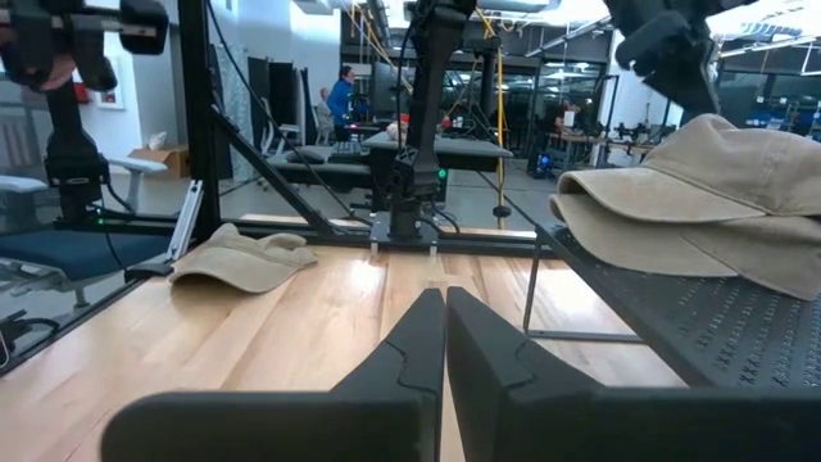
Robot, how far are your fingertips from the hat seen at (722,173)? Distance is 0.330 m.
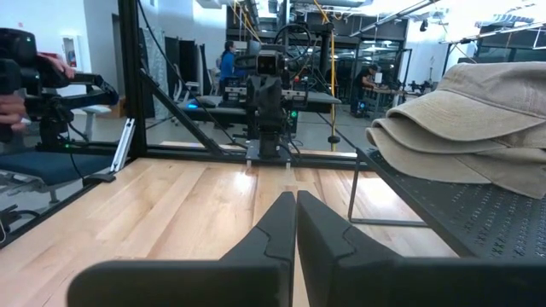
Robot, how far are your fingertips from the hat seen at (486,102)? Distance is 0.344 m.
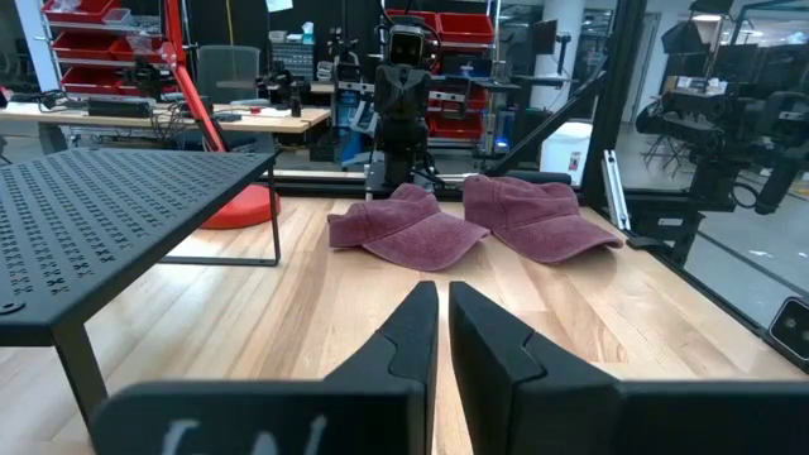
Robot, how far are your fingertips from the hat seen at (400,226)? Distance is 0.425 m.
